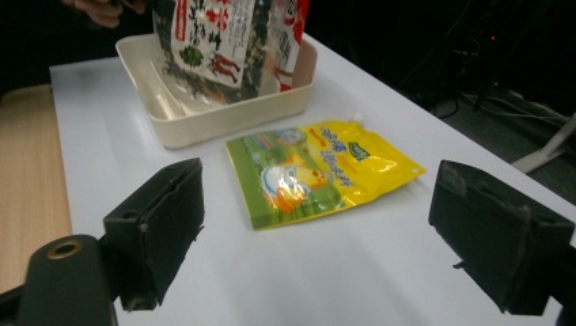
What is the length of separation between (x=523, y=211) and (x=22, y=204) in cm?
42.0

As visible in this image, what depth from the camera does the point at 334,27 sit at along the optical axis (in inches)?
62.23

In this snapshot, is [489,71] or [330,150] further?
[489,71]

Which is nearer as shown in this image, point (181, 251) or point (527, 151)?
point (181, 251)

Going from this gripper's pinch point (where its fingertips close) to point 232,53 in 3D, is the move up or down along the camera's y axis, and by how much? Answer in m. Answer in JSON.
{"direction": "up", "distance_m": 0.135}

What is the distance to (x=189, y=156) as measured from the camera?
359mm

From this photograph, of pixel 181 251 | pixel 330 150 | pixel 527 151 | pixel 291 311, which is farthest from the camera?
pixel 527 151

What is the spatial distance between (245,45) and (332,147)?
0.520ft

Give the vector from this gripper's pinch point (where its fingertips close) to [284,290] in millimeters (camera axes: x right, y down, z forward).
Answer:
(-11, 103, 140)

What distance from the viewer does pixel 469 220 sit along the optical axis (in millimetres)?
76

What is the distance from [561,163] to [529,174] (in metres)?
0.231

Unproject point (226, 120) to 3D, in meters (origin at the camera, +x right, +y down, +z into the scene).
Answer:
(-0.075, -0.052, 0.365)

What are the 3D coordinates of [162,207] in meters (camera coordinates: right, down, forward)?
(-0.029, 0.010, 0.068)

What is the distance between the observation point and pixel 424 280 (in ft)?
0.877

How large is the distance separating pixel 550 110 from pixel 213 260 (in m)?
2.191

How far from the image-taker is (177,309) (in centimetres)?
23.5

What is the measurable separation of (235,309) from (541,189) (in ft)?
1.281

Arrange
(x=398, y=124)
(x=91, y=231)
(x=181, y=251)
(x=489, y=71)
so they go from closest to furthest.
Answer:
(x=181, y=251)
(x=91, y=231)
(x=398, y=124)
(x=489, y=71)

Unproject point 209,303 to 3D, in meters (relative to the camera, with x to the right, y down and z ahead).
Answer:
(-0.063, 0.115, 0.239)

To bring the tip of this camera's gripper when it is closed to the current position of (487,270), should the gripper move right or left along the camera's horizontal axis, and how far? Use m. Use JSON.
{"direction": "right", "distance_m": 0.040}

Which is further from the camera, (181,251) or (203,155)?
(203,155)

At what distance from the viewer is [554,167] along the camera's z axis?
1.391m

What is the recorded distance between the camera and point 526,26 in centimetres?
120.4

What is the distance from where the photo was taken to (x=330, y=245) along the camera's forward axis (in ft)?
0.939

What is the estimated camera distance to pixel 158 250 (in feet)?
0.216

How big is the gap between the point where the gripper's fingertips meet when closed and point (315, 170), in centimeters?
21.8

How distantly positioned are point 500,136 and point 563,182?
341mm
